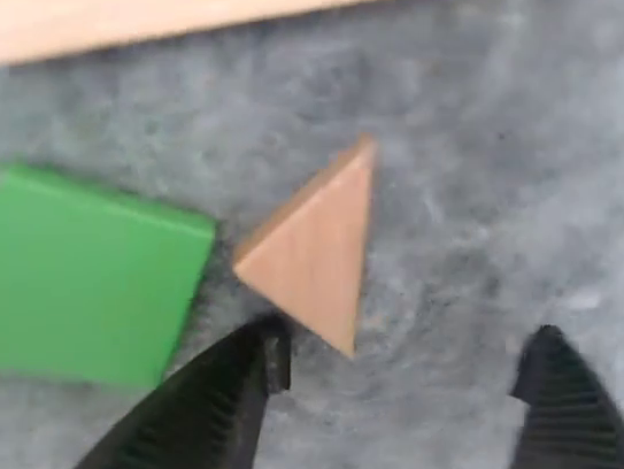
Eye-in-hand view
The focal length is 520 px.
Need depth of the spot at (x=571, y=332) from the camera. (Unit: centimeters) Close to 13.6 cm.
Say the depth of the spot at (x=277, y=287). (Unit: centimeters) Somewhere near 10.6 cm.
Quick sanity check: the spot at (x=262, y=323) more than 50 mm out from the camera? Yes.
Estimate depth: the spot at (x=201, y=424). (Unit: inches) Roughly 3.6 in from the viewpoint.
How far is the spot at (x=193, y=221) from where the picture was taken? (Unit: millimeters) About 100 mm.
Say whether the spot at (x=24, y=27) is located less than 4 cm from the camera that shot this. No.
